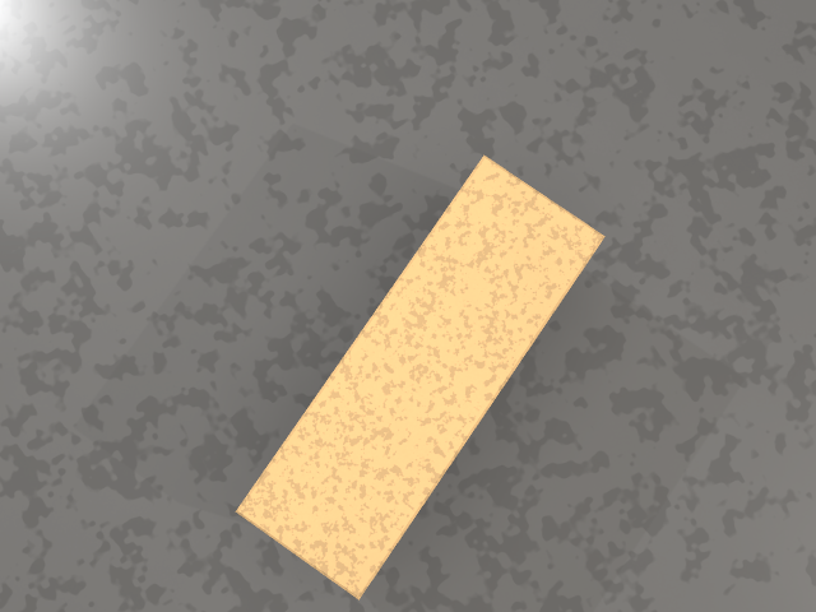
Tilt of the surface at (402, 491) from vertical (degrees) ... 90 deg
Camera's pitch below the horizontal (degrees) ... 85 deg
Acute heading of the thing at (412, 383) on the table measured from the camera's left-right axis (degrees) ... 55 deg
